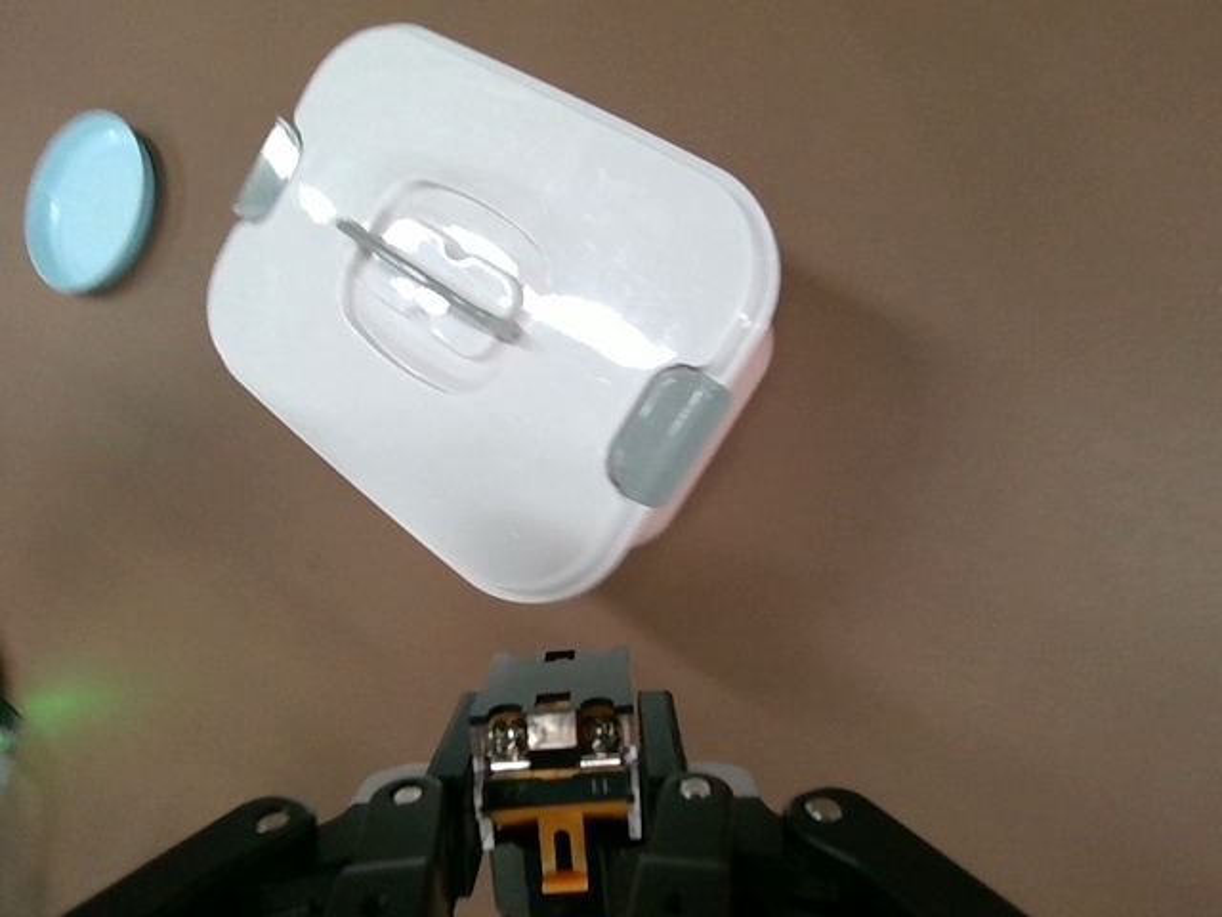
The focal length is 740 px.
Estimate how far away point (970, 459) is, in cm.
43.2
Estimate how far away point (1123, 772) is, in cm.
38.8
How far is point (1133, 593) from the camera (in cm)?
39.4
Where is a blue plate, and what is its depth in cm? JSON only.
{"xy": [90, 199], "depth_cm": 76.6}
